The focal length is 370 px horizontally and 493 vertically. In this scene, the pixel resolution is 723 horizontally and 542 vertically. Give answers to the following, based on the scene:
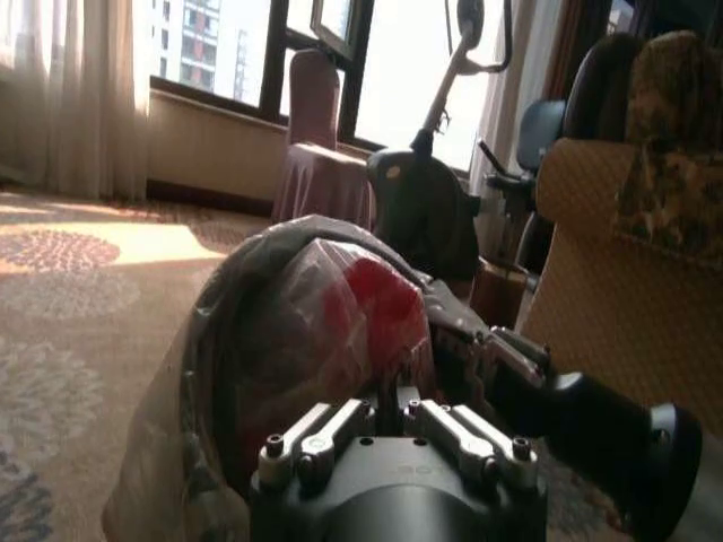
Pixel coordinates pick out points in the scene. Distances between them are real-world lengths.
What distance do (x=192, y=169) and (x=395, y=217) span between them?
1249 millimetres

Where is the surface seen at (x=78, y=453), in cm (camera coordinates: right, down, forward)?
(-48.5, 22.8, 61.7)

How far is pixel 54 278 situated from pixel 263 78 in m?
1.66

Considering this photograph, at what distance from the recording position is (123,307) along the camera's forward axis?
1.05 meters

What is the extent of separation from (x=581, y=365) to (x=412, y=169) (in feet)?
3.65

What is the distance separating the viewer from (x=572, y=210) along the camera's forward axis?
3.685ft

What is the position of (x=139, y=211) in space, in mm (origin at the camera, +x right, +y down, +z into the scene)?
(-1166, -242, 1886)

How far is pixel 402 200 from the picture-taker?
1.96 metres

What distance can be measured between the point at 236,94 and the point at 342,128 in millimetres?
745

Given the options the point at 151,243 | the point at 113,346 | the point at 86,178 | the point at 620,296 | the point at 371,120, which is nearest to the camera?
the point at 113,346

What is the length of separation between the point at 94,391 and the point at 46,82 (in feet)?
5.42

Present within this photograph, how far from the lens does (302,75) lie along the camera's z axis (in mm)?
2301

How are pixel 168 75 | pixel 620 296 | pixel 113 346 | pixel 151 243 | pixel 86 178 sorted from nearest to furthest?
pixel 113 346 → pixel 620 296 → pixel 151 243 → pixel 86 178 → pixel 168 75

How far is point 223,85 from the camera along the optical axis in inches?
90.76

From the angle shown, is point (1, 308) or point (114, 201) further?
point (114, 201)

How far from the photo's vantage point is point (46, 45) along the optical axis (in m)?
1.73

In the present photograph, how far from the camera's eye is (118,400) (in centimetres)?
73.8

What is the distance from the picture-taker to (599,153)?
3.404 feet

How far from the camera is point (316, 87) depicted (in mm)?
2352

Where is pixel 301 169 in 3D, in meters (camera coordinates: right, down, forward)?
(-0.377, -0.459, 2.150)

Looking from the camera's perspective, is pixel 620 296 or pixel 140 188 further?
pixel 140 188

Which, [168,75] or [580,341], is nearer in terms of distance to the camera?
[580,341]

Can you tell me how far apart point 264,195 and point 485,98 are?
6.732ft
